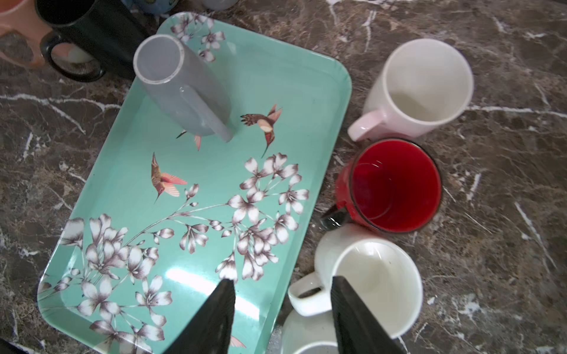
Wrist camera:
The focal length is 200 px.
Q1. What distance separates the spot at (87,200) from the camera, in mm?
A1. around 279 millimetres

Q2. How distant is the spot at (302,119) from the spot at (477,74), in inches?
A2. around 10.4 inches

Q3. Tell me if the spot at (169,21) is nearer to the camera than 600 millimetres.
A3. yes

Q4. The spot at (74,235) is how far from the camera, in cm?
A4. around 27.6 centimetres

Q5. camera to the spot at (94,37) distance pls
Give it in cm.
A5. around 24.2 centimetres

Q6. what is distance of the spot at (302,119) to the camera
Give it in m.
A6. around 0.288 metres

